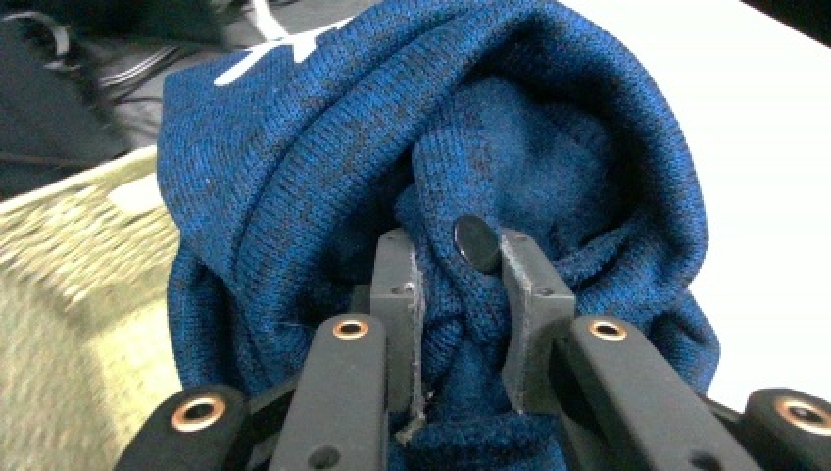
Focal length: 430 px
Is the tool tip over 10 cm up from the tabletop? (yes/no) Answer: yes
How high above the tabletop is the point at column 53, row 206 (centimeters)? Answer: roughly 11.1 cm
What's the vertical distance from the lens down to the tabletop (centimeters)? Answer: roughly 32.4 cm
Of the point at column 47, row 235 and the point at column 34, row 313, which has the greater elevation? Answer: the point at column 47, row 235
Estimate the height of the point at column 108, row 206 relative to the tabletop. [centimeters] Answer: roughly 9.2 cm
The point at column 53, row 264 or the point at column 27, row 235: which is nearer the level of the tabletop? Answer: the point at column 53, row 264
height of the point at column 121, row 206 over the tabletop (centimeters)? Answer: roughly 8.7 cm
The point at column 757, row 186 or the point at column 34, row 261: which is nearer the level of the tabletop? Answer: the point at column 757, row 186
